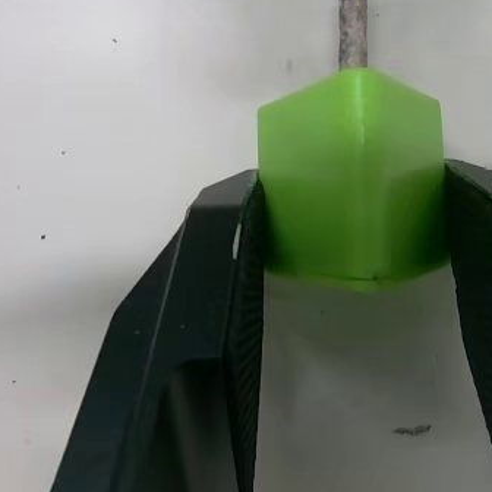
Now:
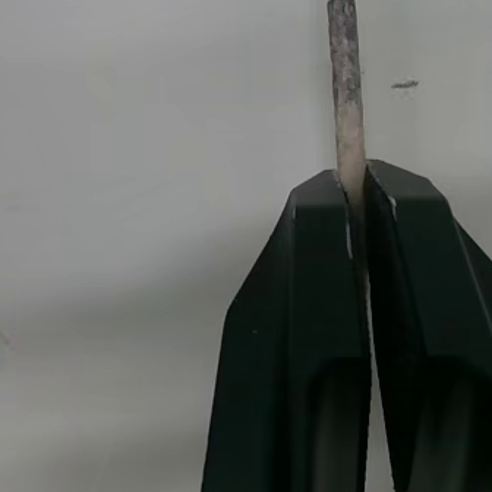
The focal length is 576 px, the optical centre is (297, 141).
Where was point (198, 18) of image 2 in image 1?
hidden
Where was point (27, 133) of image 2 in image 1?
out of view
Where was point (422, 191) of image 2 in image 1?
on the gripper
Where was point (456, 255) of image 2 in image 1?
on the gripper
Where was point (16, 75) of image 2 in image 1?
out of view
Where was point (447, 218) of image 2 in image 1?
on the gripper
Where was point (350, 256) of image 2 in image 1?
on the gripper
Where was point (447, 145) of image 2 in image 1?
out of view
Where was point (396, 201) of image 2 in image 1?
on the gripper
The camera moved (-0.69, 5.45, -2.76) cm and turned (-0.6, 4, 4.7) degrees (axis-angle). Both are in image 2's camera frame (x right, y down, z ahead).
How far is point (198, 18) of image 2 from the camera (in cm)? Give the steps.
Same point in image 1: hidden, so can't triangulate
Depth by eye ~ 12.0 cm
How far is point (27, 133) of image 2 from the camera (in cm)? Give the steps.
Same point in image 1: out of view, so can't triangulate
Depth by eye ~ 11.5 cm
